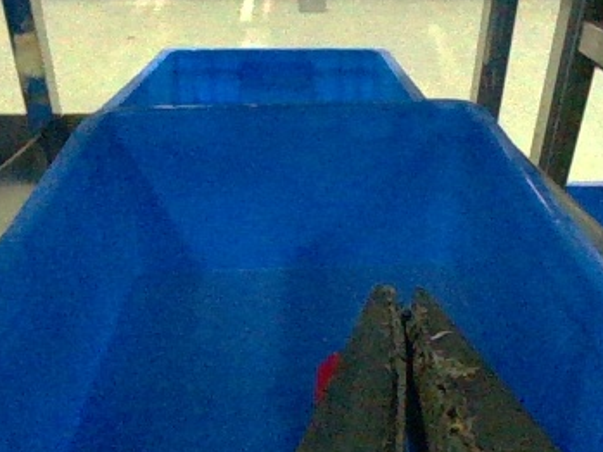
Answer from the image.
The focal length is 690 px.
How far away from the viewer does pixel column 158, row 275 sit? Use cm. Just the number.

64

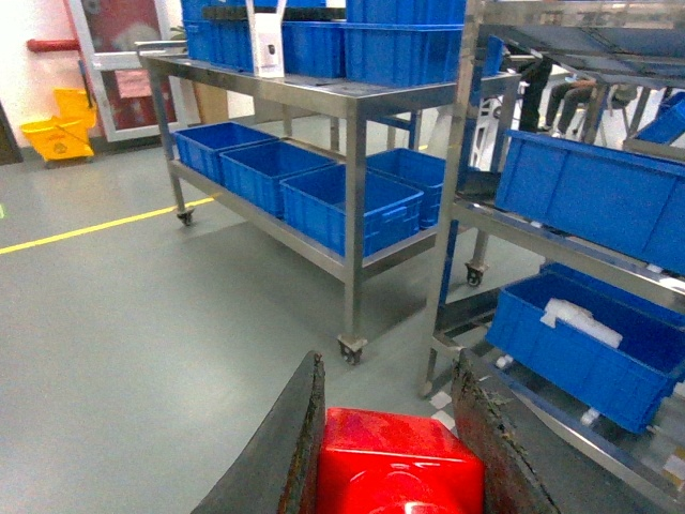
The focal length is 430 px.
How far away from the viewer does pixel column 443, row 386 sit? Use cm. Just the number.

144

